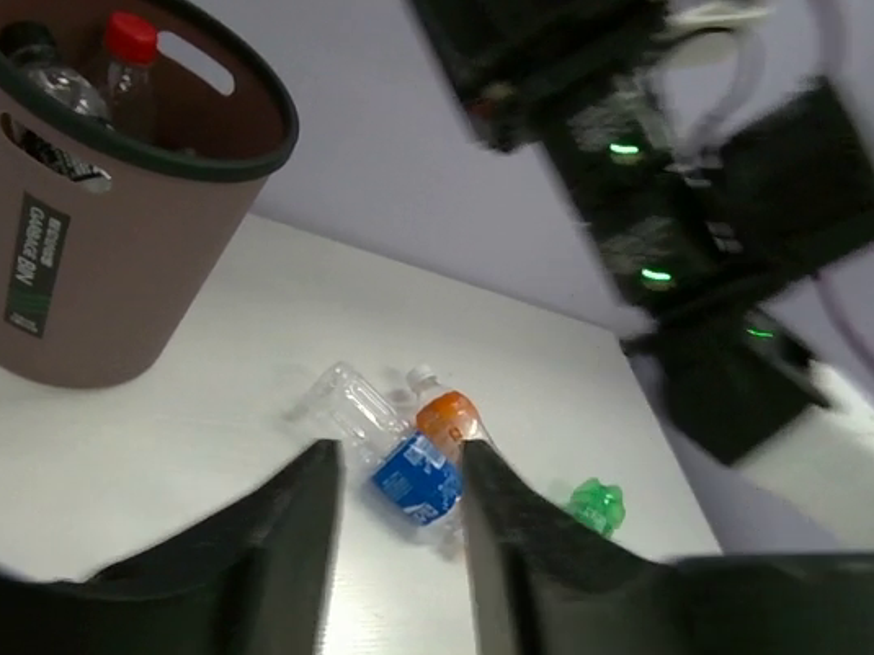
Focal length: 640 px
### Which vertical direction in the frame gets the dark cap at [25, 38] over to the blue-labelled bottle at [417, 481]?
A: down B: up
A

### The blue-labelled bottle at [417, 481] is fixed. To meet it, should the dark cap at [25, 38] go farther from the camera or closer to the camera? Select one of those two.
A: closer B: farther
B

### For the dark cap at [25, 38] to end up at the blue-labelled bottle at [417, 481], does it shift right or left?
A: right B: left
A

